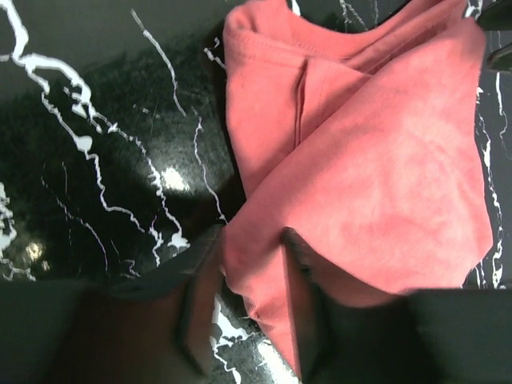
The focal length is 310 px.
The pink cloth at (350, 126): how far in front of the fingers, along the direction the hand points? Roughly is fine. approx. 63 millimeters
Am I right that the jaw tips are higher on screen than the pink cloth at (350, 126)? no
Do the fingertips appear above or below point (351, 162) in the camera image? below
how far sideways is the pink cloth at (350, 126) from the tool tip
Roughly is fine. right: 55 millimeters
